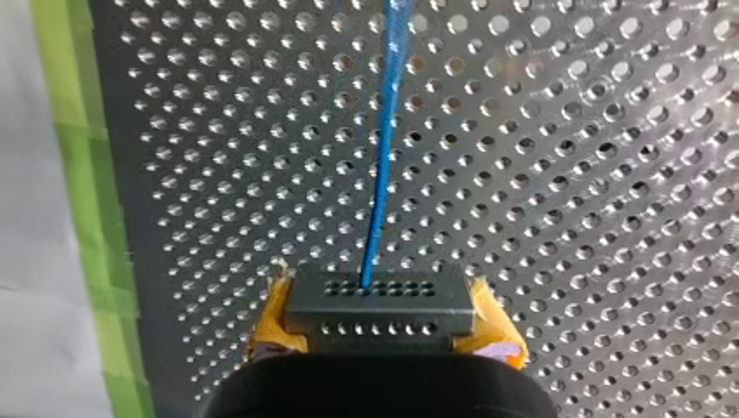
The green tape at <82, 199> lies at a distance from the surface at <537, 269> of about 12.2 in.
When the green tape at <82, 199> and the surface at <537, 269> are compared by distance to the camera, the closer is the surface at <537, 269>.
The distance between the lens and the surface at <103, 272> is 15.6 in.
